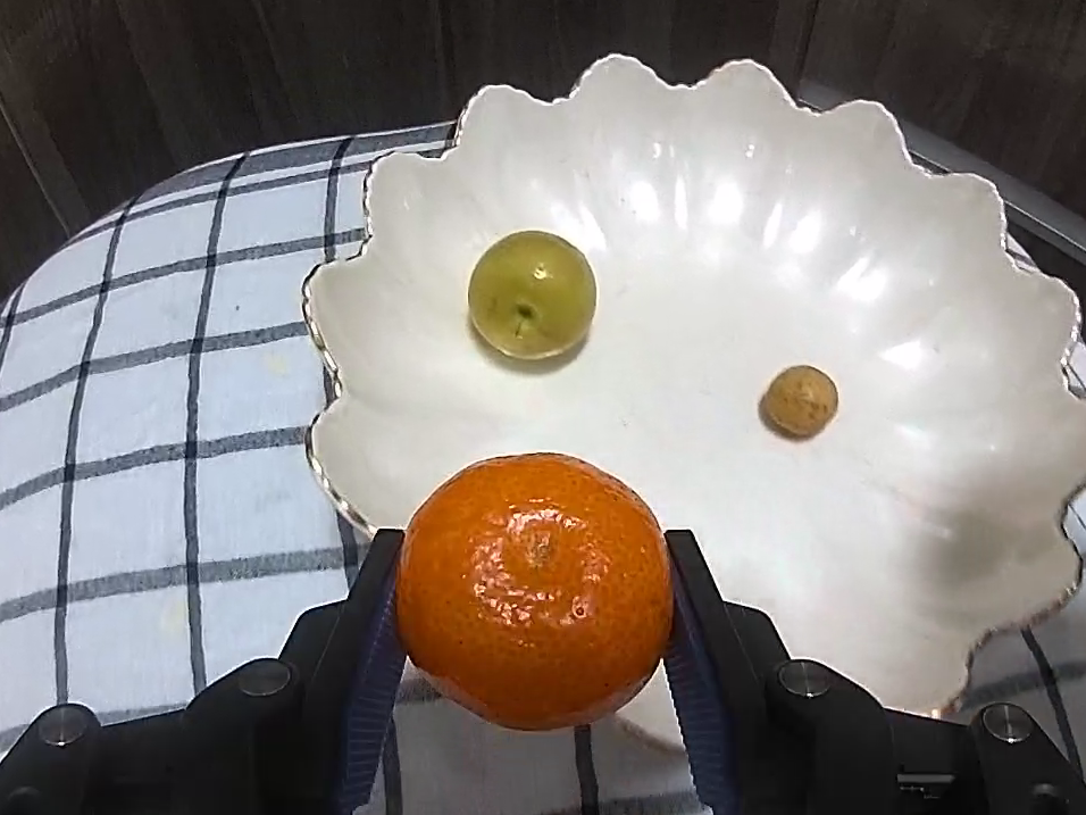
Q: Is the green fruit near (531, 297) too wide to grasp if the fingers open to 2 cm? Return JSON.
A: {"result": true}
Q: Which way in the image, up or down, should the robot move the cloth near (127, 527) to put it at the bowl near (752, 234)? Return JSON.
A: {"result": "up"}
Q: The cloth near (127, 527) is the goal: which vertical direction on screen gets the green fruit near (531, 297) there? Return JSON.
A: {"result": "down"}
